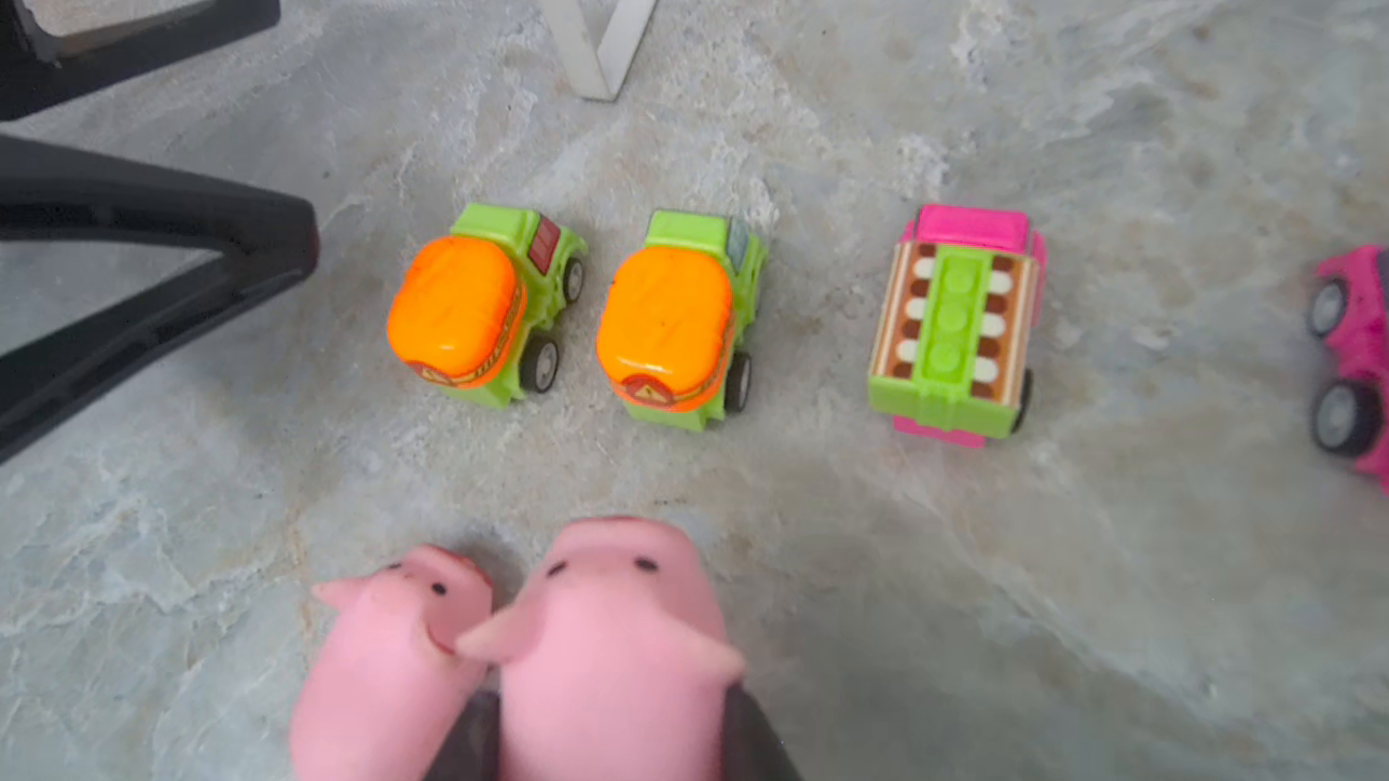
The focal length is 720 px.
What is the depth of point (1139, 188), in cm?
16.9
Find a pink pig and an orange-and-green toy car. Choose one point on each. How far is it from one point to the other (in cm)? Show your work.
Pink pig: pixel (618, 661), depth ~ 8.2 cm
Orange-and-green toy car: pixel (496, 279), depth ~ 15.5 cm
Offset in the image plane ~ 5.1 cm
Depth offset = 15.5 - 8.2 = 7.3 cm
Straight-line distance = sqrt(offset in the image plane**2 + depth offset**2) = sqrt(5.1**2 + 7.3**2) = 8.9 cm
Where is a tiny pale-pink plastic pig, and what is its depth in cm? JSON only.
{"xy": [388, 684], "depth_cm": 13.4}
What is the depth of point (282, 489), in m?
0.186
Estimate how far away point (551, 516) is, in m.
0.167
